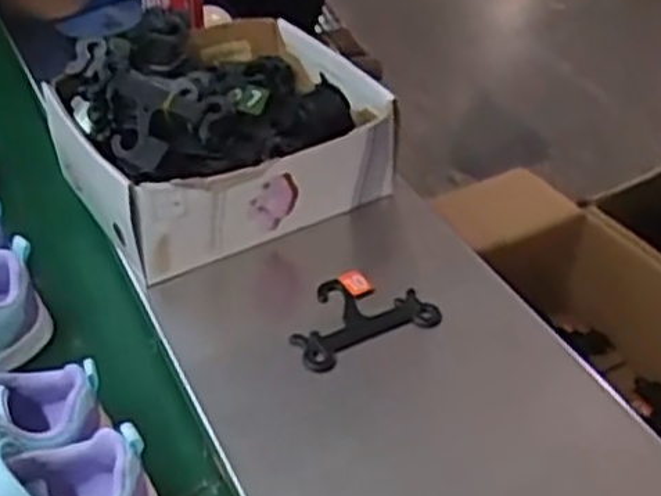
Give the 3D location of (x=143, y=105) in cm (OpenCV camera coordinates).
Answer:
(-13.5, -10.3, 66.6)

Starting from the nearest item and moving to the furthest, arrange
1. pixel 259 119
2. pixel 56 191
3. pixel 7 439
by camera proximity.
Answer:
pixel 7 439
pixel 259 119
pixel 56 191

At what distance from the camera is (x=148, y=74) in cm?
71.6

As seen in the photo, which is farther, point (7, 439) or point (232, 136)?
point (232, 136)

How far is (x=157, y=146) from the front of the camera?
647 millimetres

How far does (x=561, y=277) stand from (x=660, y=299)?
17.7 cm

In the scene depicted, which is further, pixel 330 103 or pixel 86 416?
pixel 330 103

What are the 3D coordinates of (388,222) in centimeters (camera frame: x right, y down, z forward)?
(4.6, -2.1, 75.7)

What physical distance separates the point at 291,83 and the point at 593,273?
35.38 inches

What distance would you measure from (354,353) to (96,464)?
192 mm

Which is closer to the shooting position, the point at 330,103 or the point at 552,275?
the point at 330,103

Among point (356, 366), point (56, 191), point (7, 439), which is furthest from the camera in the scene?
point (56, 191)

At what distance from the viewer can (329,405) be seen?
2.119 feet

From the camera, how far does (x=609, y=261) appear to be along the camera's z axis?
1.567 meters

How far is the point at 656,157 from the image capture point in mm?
1988

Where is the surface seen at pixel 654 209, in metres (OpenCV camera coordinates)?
(0.544, -0.064, 1.619)

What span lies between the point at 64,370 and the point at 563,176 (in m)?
1.529

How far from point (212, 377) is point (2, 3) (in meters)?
0.761

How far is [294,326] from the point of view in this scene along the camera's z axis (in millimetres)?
713

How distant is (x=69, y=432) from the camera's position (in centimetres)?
52.4

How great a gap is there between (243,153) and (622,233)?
1058 millimetres

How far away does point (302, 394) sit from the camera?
0.633 metres

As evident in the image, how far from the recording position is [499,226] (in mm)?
1496
